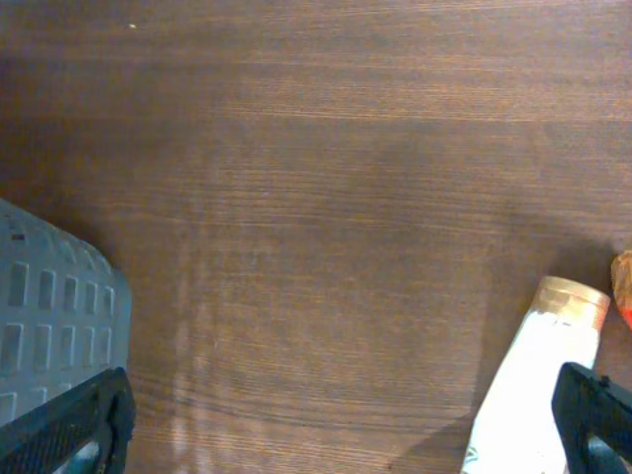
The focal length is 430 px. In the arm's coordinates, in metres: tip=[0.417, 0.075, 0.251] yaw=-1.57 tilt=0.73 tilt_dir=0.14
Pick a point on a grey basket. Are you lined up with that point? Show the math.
Grey basket: pixel (26, 296)
Spot straight below the gripper: (384, 364)
Gap right in the image: about -0.200 m
Gap up in the image: about 0.037 m
Image right, in the arm's axes = (cos(yaw), sin(yaw)) = (cos(-1.57), sin(-1.57)) = (0.001, -1.000)
Image up, in the arm's axes = (-sin(yaw), cos(yaw)) = (1.000, 0.001)
Move = gap right * image right + gap up * image up = -0.200 * (0.001, -1.000) + 0.037 * (1.000, 0.001) = (0.037, 0.200) m
Target = tip + move = (0.417, 0.075) + (0.037, 0.200) = (0.454, 0.275) m
Length of the move = sqrt(0.037^2 + 0.200^2) = 0.203 m
Lined up (within 0.02 m)? 0.203 >= 0.02, so no
